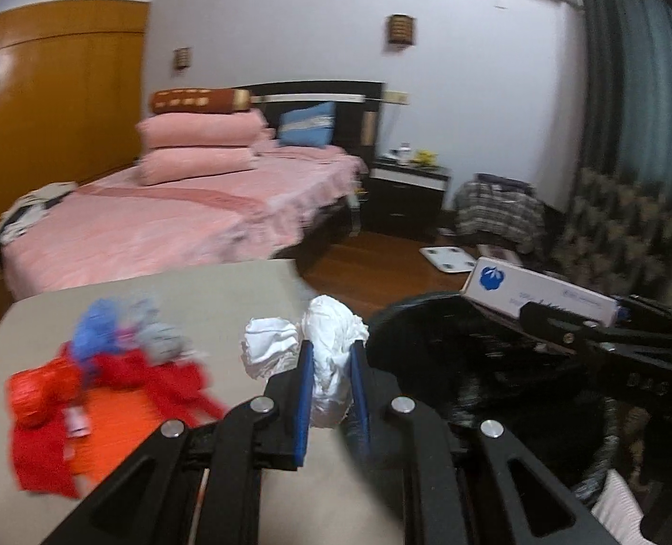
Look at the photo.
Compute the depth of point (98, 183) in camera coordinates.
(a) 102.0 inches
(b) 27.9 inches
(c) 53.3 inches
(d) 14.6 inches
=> (c)
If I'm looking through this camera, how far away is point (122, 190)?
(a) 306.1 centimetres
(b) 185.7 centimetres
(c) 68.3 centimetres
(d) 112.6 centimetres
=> (d)
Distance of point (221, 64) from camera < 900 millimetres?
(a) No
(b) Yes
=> (a)
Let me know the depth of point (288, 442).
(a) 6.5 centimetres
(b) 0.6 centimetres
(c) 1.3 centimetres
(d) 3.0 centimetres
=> (a)
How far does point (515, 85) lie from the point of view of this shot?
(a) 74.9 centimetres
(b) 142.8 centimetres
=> (b)
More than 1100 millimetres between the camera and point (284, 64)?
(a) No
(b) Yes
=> (b)
